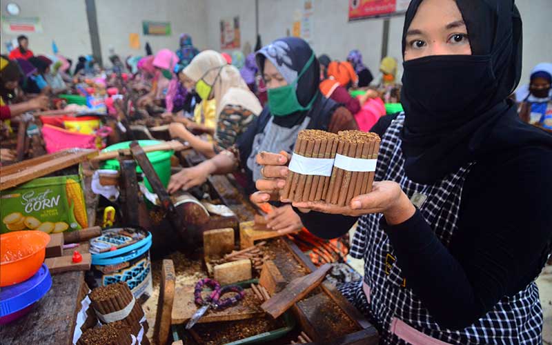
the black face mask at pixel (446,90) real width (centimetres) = 15
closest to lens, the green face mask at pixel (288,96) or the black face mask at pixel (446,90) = black face mask
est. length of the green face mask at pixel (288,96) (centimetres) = 22
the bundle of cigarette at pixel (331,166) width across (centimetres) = 15
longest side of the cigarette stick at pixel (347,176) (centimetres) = 9
